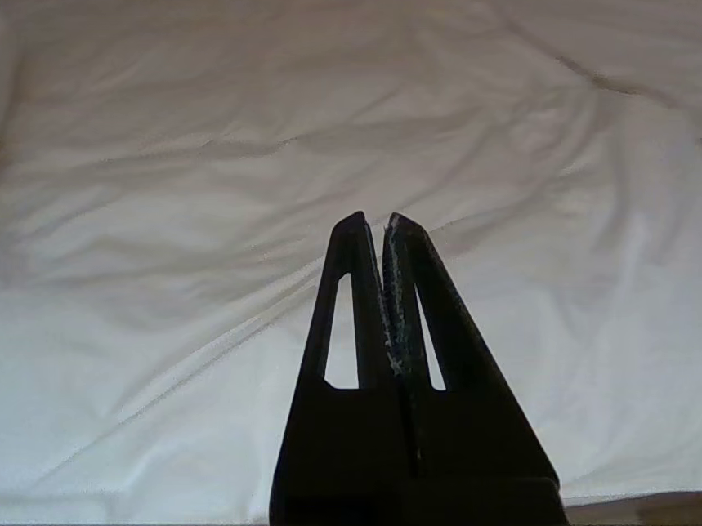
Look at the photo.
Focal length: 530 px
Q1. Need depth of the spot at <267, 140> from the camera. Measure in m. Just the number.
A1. 0.712

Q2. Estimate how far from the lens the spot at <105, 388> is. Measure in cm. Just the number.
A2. 39.5

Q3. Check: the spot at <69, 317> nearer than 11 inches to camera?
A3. No.

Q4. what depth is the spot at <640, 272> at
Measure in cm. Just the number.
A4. 47.5

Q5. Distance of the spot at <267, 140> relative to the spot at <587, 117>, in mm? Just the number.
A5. 424

